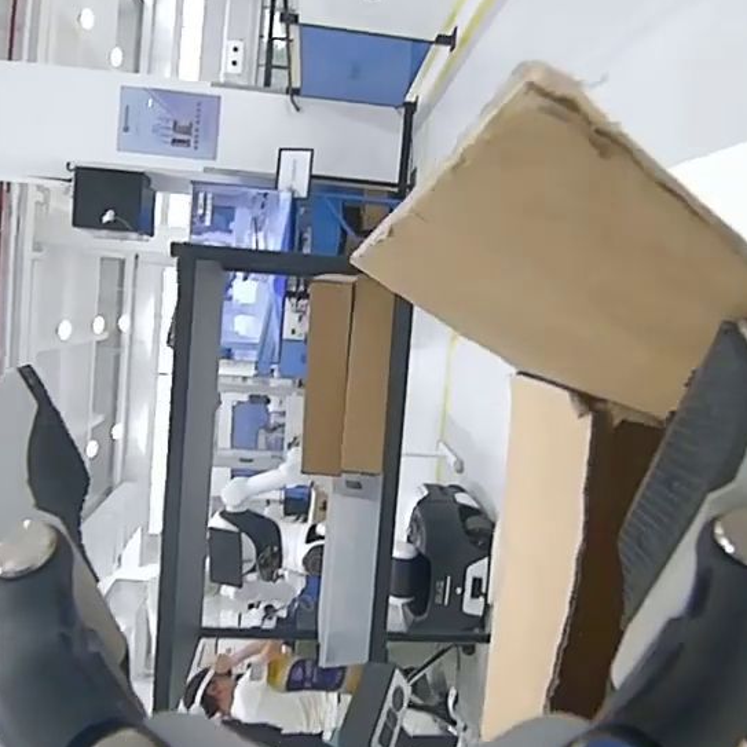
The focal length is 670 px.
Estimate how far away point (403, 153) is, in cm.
385.6
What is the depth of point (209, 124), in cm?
373.7
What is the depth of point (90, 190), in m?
3.875
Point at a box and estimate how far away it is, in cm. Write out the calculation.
Pixel: (348, 308)
Opposite edges: (307, 374), (389, 378)
Size in the image = sqrt((389 - 307)^2 + (378 - 374)^2) = 82 px
Real size ≈ 12.1 cm
Depth = focal length * real size / size in the image = 670 * 12.1 / 82 = 98.9 cm
